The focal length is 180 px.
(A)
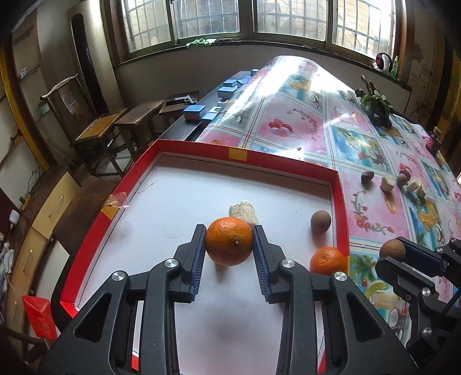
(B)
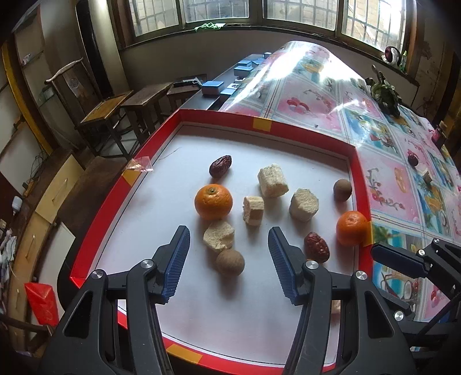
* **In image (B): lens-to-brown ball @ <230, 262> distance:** 5 inches
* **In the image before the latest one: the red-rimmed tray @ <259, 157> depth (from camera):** 9 inches
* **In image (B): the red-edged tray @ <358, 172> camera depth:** 7 inches
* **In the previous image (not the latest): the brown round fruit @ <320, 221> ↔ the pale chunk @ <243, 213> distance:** 3 inches
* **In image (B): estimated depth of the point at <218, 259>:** 5 inches
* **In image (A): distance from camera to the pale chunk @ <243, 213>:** 6 inches
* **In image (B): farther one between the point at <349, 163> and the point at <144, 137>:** The point at <144, 137>
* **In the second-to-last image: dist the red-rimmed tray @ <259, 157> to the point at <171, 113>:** 41 inches
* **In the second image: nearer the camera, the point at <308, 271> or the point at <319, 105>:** The point at <308, 271>
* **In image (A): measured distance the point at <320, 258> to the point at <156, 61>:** 67 inches
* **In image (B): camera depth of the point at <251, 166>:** 8 inches
